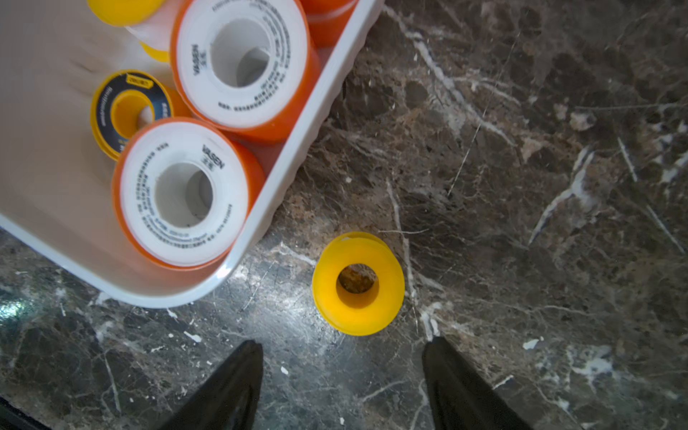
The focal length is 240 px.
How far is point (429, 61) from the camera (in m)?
0.163
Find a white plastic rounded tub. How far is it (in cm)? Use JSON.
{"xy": [61, 51], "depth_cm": 14.0}
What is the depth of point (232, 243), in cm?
12.1
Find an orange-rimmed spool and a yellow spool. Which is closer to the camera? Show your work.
Orange-rimmed spool: at (187, 180), depth ≈ 12.9 cm
Yellow spool: at (359, 314), depth ≈ 15.1 cm
Comparison: 12.9 < 15.1
Closer to the camera: orange-rimmed spool
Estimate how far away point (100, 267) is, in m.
0.118
